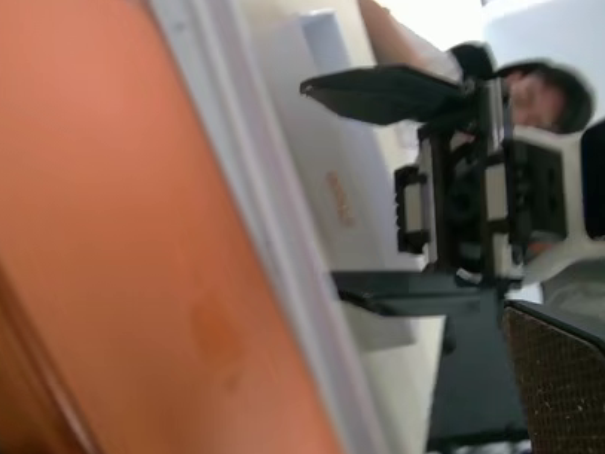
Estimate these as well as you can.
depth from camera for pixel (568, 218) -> Around 22.3 cm.
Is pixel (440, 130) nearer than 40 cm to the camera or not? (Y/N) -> Y.
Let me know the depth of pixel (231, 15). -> Around 23.8 cm.
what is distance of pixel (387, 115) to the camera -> Around 22.9 cm.
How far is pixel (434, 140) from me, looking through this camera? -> Around 24.5 cm.
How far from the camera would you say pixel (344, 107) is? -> Around 22.0 cm.
